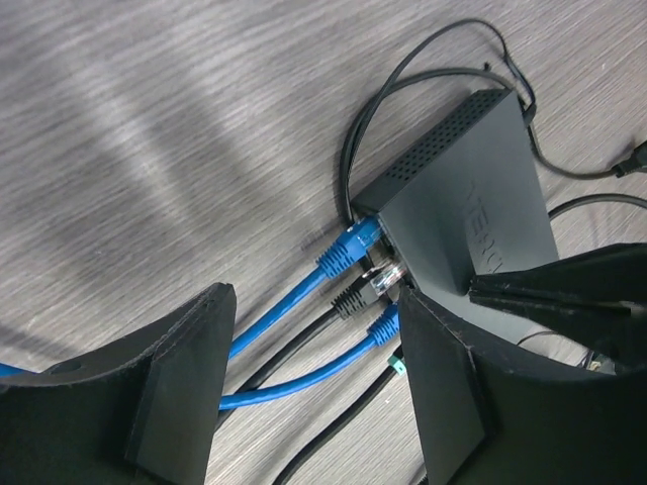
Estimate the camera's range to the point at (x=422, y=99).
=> 20.5 centimeters
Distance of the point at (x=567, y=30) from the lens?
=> 25.0 centimeters
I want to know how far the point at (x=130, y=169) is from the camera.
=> 14.5 centimeters
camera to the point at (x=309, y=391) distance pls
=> 22.4 centimeters
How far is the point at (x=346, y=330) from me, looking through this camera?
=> 22.5 centimeters
